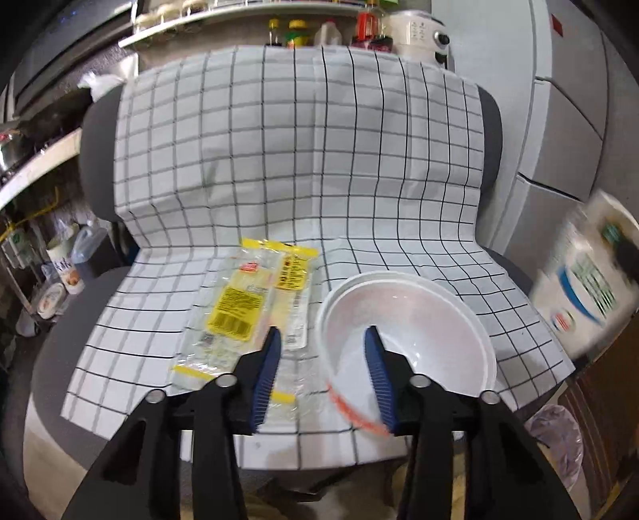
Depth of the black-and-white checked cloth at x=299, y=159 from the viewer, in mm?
353
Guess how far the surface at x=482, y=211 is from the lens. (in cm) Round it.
57
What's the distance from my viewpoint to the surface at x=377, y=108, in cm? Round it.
33
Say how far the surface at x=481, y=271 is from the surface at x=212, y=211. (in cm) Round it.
47
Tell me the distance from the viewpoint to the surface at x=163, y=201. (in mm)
328
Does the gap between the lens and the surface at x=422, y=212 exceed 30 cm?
Yep
